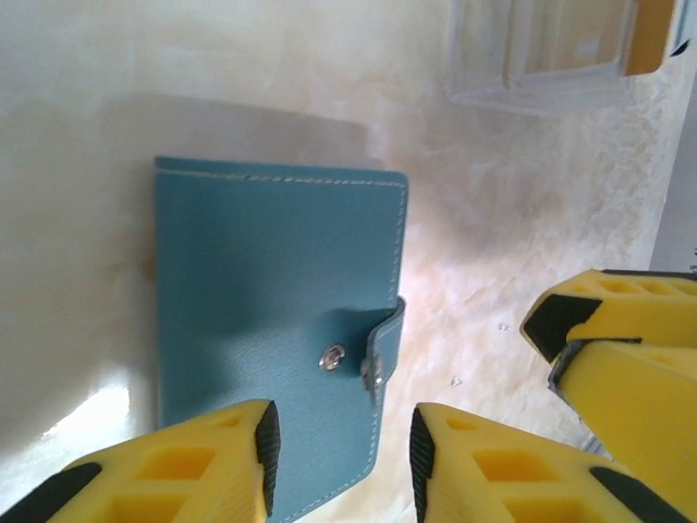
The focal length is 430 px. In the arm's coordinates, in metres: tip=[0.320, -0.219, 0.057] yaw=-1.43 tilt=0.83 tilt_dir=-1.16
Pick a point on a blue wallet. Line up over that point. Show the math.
Blue wallet: pixel (281, 307)
Spot straight below the gripper: (270, 378)
Offset right in the picture ≈ 0.004 m
Offset up in the picture ≈ 0.019 m
Picture right, in the arm's axes = (cos(yaw), sin(yaw)) = (cos(-1.43), sin(-1.43)) = (0.140, -0.990)
Picture up, in the arm's axes = (-sin(yaw), cos(yaw)) = (0.990, 0.140)
Move = offset right · picture right + offset up · picture up = 0.004 · (0.140, -0.990) + 0.019 · (0.990, 0.140) = (0.019, -0.001) m
Goal = tip + move = (0.320, -0.219) + (0.019, -0.001) = (0.339, -0.220) m
Distance to move = √(0.019² + (-0.001)²) = 0.019 m
Lined up to begin with (within 0.02 m)? 0.019 < 0.02, so yes
